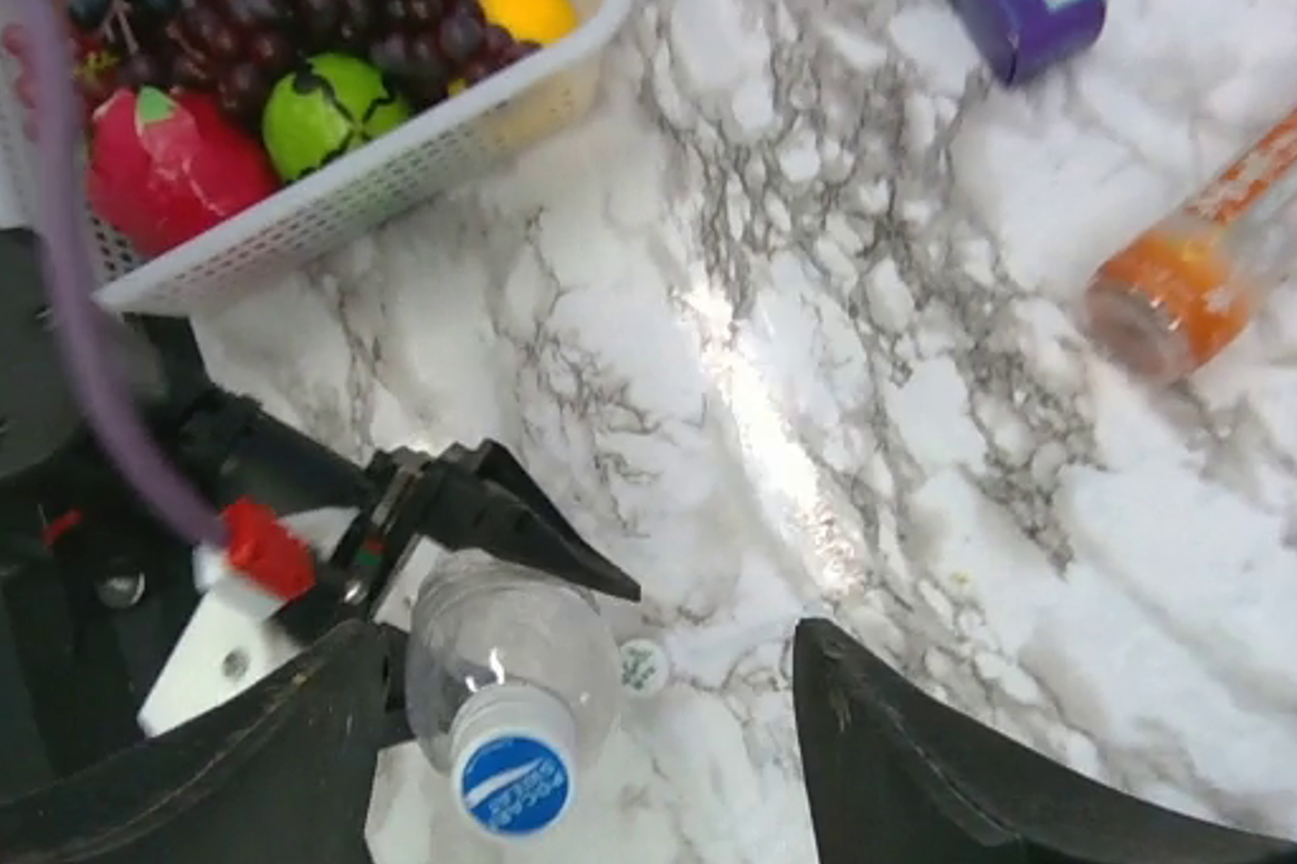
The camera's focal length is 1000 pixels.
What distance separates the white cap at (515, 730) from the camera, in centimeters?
22.4 cm
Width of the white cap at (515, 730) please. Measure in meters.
0.027 m
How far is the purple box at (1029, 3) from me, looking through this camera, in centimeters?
48.8 cm
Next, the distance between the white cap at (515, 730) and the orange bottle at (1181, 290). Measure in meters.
0.361 m
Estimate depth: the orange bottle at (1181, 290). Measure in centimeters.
42.4 cm
